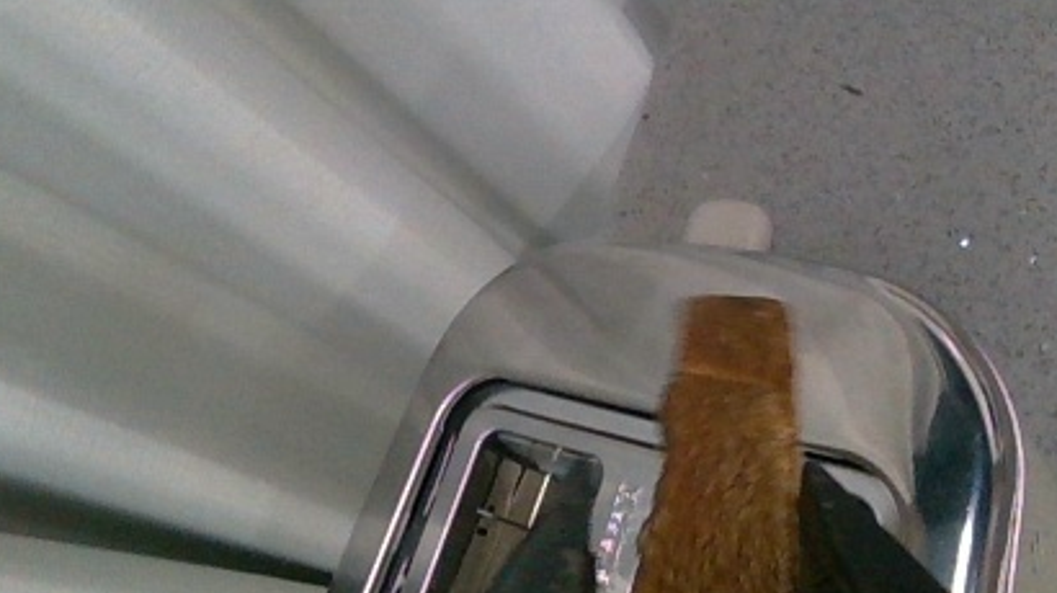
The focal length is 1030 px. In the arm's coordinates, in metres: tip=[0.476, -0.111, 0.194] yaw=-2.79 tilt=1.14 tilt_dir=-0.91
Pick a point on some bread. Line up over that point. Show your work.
Bread: at (712, 583)
Spot straight below the gripper: (667, 487)
Error right in the picture: about 0.006 m
Error up in the picture: about -0.011 m
Picture right, in the arm's axes = (cos(yaw), sin(yaw)) = (cos(-2.79), sin(-2.79)) = (-0.939, -0.344)
Picture up, in the arm's axes = (-sin(yaw), cos(yaw)) = (0.344, -0.939)
Move = error right * picture right + error up * picture up = 0.006 * (-0.939, -0.344) + (-0.011) * (0.344, -0.939) = (-0.009, 0.008) m
Goal = tip + move = (0.476, -0.111) + (-0.009, 0.008) = (0.467, -0.103) m
Length of the move = sqrt((-0.009)^2 + 0.008^2) = 0.012 m
Lined up to begin with (within 0.02 m)? 0.012 < 0.02, so yes
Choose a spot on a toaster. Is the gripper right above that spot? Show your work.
Toaster: at (934, 429)
Spot straight below the gripper: (667, 487)
Error right in the picture: about 0.001 m
Error up in the picture: about 0.039 m
Picture right, in the arm's axes = (cos(yaw), sin(yaw)) = (cos(-2.79), sin(-2.79)) = (-0.939, -0.344)
Picture up, in the arm's axes = (-sin(yaw), cos(yaw)) = (0.344, -0.939)
Move = error right * picture right + error up * picture up = 0.001 * (-0.939, -0.344) + 0.039 * (0.344, -0.939) = (0.012, -0.037) m
Goal = tip + move = (0.476, -0.111) + (0.012, -0.037) = (0.488, -0.148) m
Length of the move = sqrt(0.012^2 + (-0.037)^2) = 0.039 m
Lined up (within 0.02 m)? 0.039 >= 0.02, so no
